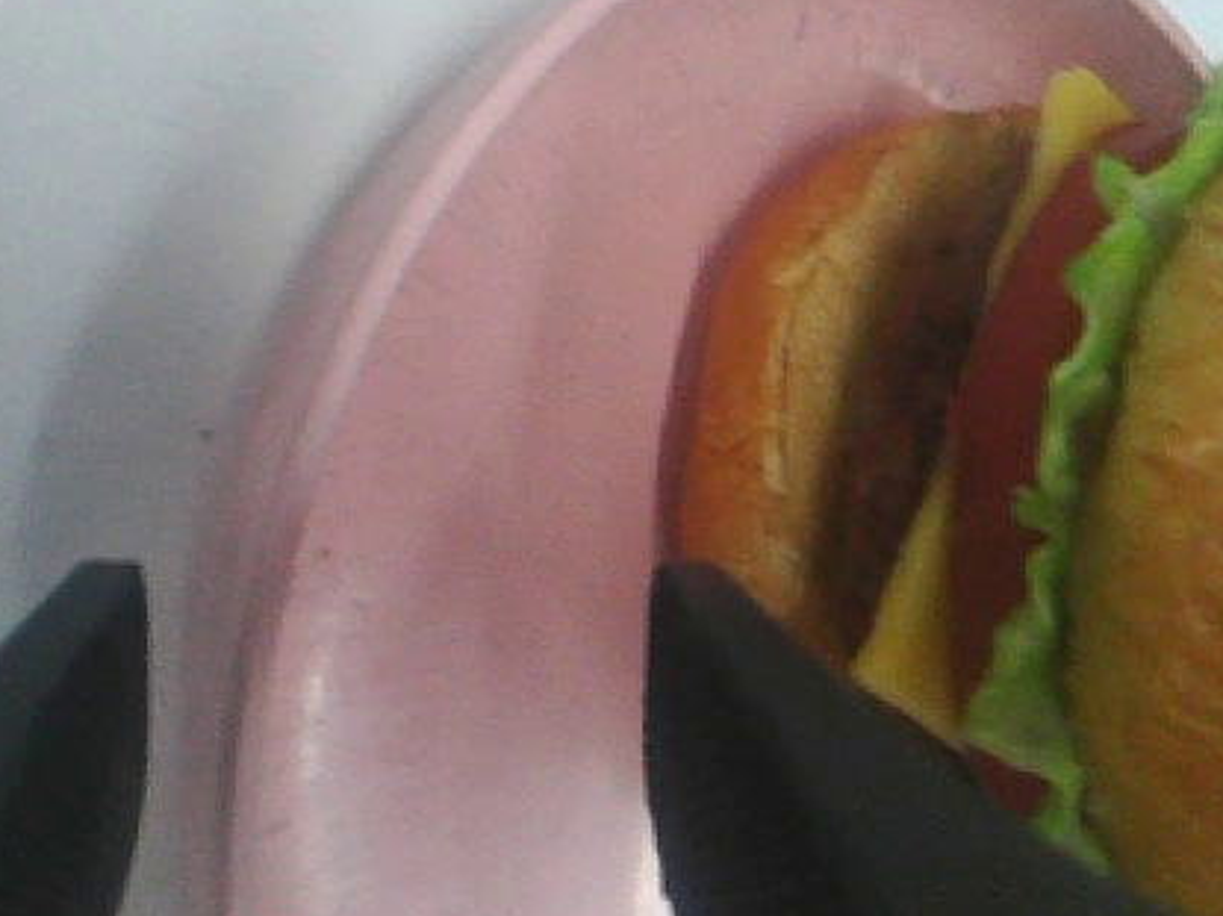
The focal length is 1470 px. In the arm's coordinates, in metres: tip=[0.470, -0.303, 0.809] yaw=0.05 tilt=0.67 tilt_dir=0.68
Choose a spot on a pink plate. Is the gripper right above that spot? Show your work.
Pink plate: at (440, 522)
Going straight down, the gripper lands at: (145, 569)
Offset right in the picture ≈ 0.036 m
Offset up in the picture ≈ 0.003 m
Picture right, in the arm's axes = (cos(yaw), sin(yaw)) = (cos(0.05), sin(0.05)) = (0.999, 0.050)
Picture up, in the arm's axes = (-sin(yaw), cos(yaw)) = (-0.050, 0.999)
Move = offset right × picture right + offset up × picture up = 0.036 × (0.999, 0.050) + 0.003 × (-0.050, 0.999) = (0.036, 0.005) m
Goal = tip + move = (0.470, -0.303) + (0.036, 0.005) = (0.506, -0.298) m
Distance to move = √(0.036² + 0.005²) = 0.036 m
Lined up (within 0.02 m)? 0.036 ≥ 0.02, so no
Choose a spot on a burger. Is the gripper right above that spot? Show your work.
Burger: at (1015, 455)
Going straight down, the gripper lands at: (145, 569)
Offset right in the picture ≈ 0.072 m
Offset up in the picture ≈ 0.014 m
Picture right, in the arm's axes = (cos(yaw), sin(yaw)) = (cos(0.05), sin(0.05)) = (0.999, 0.050)
Picture up, in the arm's axes = (-sin(yaw), cos(yaw)) = (-0.050, 0.999)
Move = offset right × picture right + offset up × picture up = 0.072 × (0.999, 0.050) + 0.014 × (-0.050, 0.999) = (0.071, 0.018) m
Goal = tip + move = (0.470, -0.303) + (0.071, 0.018) = (0.541, -0.285) m
Distance to move = √(0.071² + 0.018²) = 0.073 m
Lined up (within 0.02 m)? 0.073 ≥ 0.02, so no
